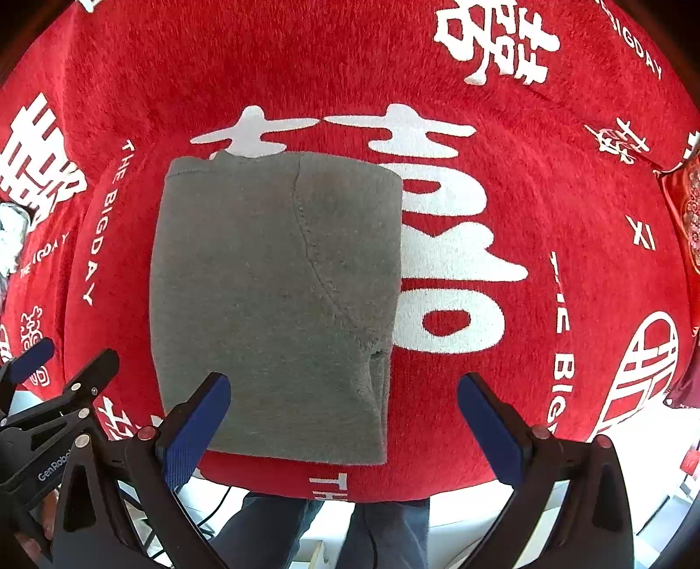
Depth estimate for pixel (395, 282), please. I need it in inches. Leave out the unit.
7.8

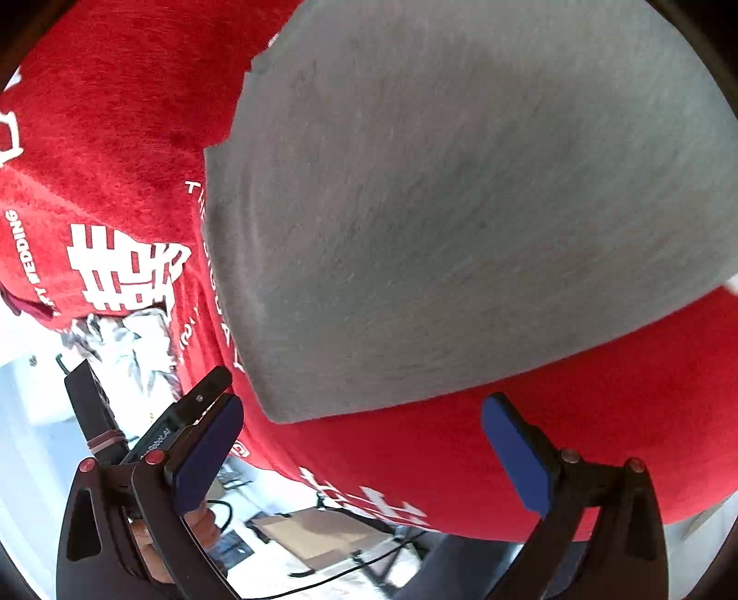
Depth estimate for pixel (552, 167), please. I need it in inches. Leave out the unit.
2.9

